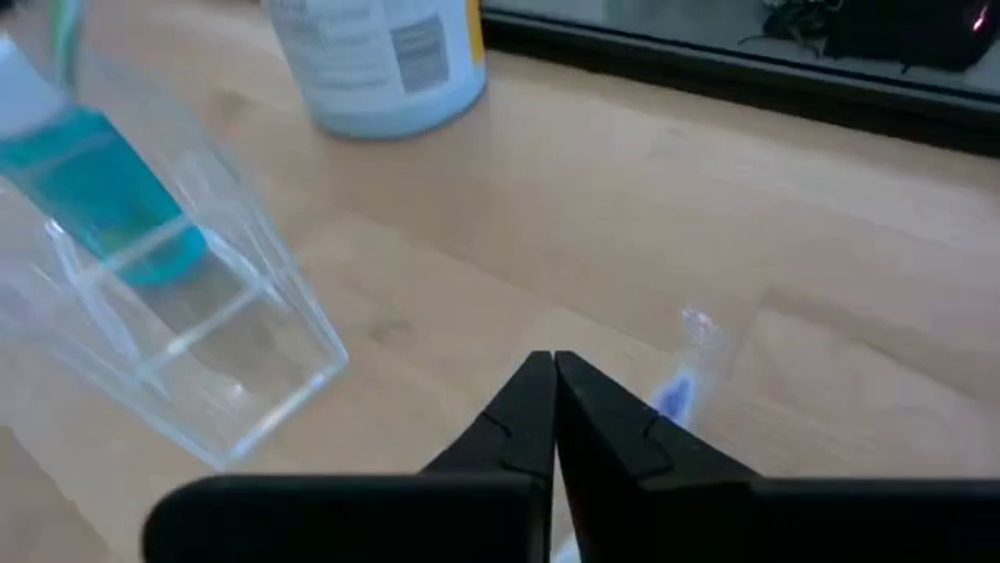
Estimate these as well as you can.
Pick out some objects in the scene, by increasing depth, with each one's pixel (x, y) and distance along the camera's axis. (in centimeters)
1. teal liquid bottle: [67, 158], 16.2 cm
2. clear plastic organizer: [196, 316], 19.8 cm
3. white plastic container: [375, 69], 23.8 cm
4. black electronic device: [724, 49], 26.2 cm

